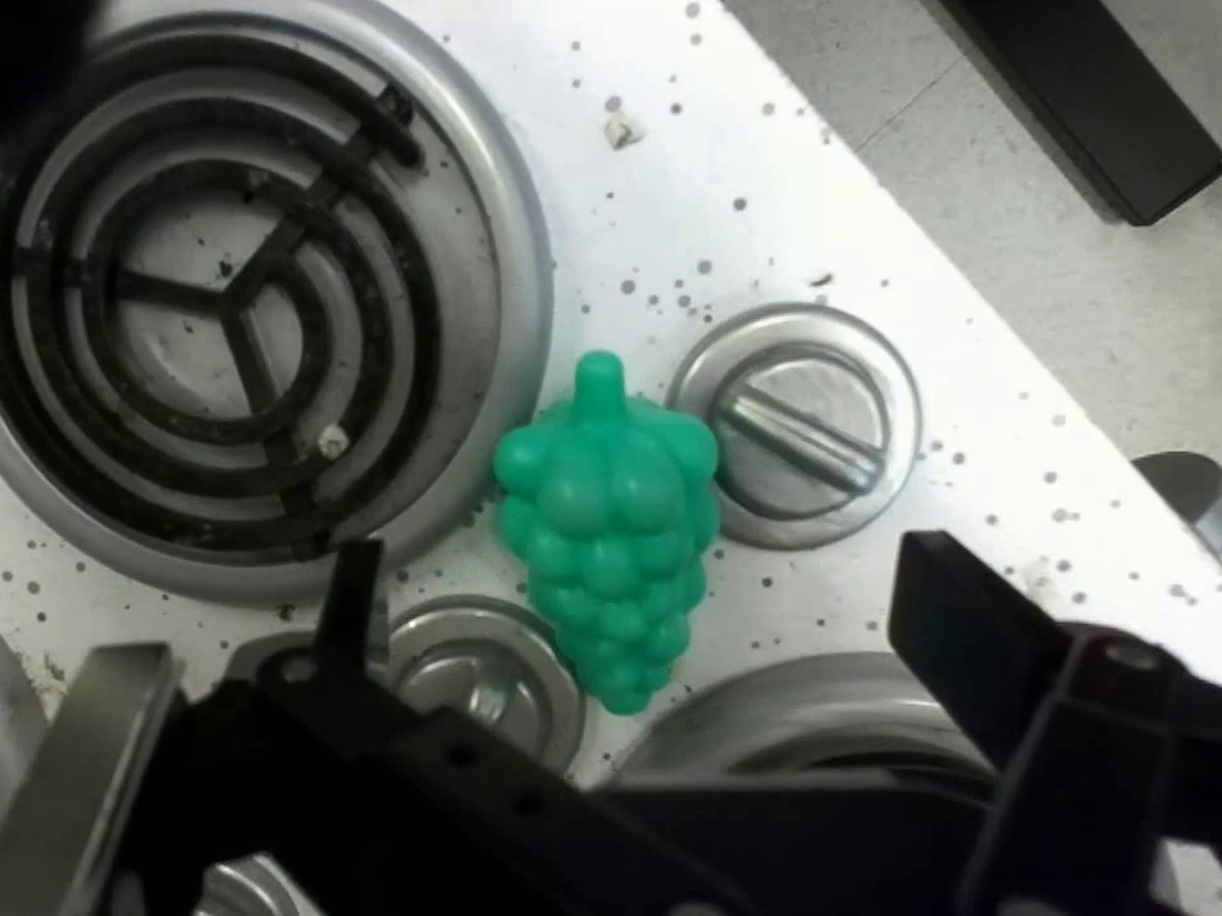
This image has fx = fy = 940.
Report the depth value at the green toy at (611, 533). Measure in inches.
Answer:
Approximately 7.1 in.
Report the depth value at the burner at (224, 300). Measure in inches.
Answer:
Approximately 8.0 in.
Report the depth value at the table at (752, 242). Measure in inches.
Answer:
Approximately 7.8 in.
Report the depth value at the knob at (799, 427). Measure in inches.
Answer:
Approximately 7.7 in.
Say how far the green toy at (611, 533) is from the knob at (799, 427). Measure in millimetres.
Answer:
Best guess: 49 mm.
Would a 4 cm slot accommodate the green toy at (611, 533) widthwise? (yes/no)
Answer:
no
